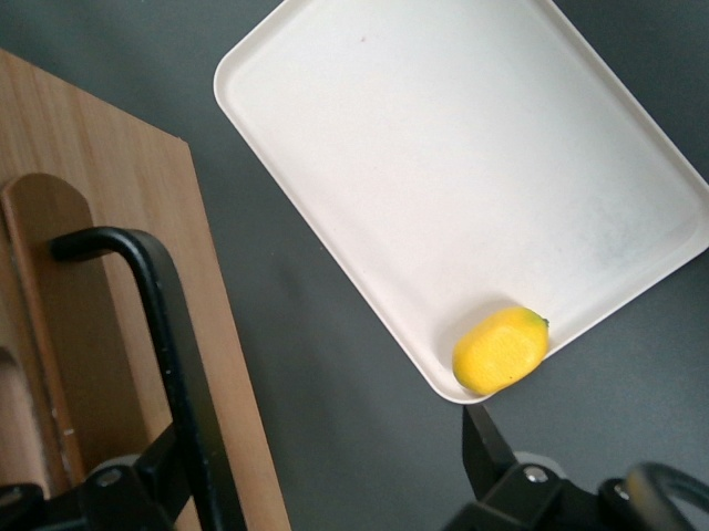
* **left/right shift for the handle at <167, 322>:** 43 mm to the left
